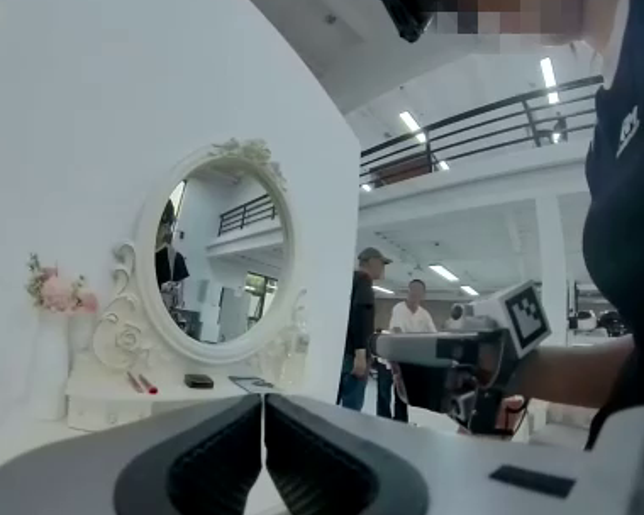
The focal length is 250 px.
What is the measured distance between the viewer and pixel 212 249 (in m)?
0.73

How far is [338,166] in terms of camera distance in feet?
4.00

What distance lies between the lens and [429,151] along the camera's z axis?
341.4cm

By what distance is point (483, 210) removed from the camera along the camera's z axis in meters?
2.78

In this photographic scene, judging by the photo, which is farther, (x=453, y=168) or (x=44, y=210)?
(x=453, y=168)

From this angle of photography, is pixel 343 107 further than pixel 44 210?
Yes

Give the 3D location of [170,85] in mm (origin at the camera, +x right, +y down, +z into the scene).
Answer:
(-438, -549, 620)

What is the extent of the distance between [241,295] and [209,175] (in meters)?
0.40

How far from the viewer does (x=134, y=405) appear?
0.38m

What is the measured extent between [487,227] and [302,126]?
10.864ft

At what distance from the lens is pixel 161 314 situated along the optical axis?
54.1 centimetres

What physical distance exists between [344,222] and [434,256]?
4.16 meters

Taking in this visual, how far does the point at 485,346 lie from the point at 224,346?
630mm

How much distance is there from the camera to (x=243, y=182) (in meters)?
0.82

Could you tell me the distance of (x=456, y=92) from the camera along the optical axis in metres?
3.69

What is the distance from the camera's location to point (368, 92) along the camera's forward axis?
3.96 meters

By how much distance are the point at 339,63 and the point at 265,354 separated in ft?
15.92

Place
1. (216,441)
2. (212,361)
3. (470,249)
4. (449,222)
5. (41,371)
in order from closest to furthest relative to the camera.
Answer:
(216,441)
(41,371)
(212,361)
(449,222)
(470,249)

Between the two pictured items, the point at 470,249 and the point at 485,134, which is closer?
the point at 485,134

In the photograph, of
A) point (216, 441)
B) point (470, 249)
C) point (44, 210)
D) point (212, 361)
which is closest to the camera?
point (216, 441)

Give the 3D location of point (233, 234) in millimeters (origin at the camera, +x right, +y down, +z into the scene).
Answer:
(-285, -77, 793)

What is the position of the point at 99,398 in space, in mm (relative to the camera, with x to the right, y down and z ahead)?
(-402, 268, 320)

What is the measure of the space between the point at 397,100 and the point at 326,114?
151.64 inches
